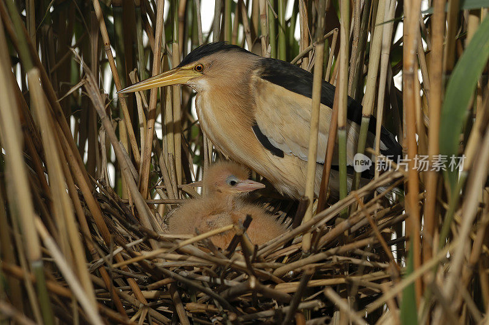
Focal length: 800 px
Prompt: How far is the adult bittern at <264, 113> from me, looking through this camera?
Response: 60cm.

